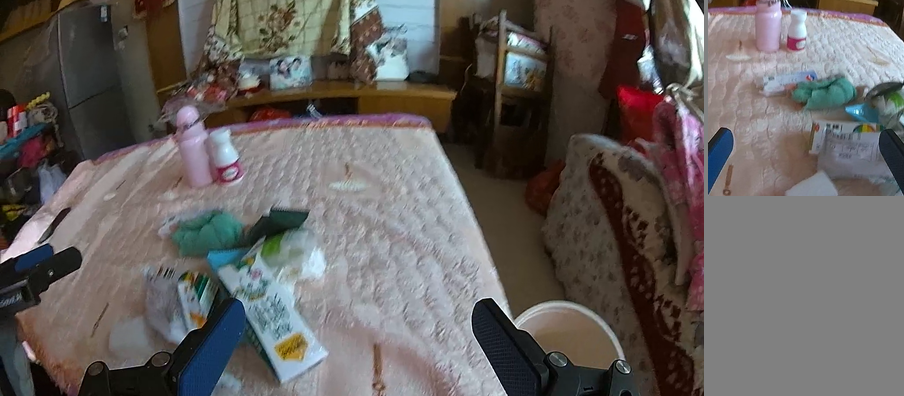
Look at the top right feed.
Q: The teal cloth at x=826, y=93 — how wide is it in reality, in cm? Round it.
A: Something like 5 centimetres.
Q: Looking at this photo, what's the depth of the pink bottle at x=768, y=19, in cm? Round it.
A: 39 centimetres.
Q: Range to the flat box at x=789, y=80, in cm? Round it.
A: 34 centimetres, roughly.
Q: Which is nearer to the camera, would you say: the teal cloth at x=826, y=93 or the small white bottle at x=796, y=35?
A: The closer one is the teal cloth.
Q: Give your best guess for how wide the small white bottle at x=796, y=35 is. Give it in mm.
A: Just about 48 millimetres.
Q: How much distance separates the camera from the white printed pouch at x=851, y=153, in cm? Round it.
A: That's 20 centimetres.
